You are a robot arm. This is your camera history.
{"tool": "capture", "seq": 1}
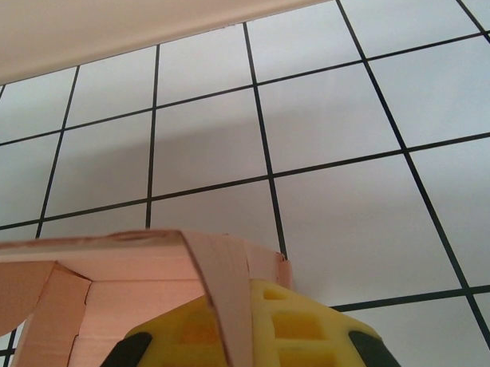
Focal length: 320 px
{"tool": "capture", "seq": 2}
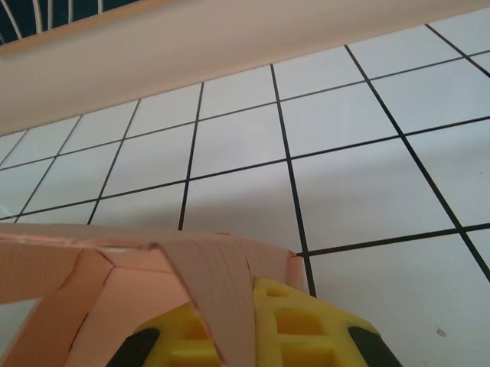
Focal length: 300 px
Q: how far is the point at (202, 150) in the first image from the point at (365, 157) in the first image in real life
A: About 130 mm
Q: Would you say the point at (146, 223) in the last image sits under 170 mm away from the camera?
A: No
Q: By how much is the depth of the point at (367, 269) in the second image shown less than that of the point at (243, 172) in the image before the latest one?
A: 58 mm
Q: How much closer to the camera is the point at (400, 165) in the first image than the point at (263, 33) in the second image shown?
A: 190 mm
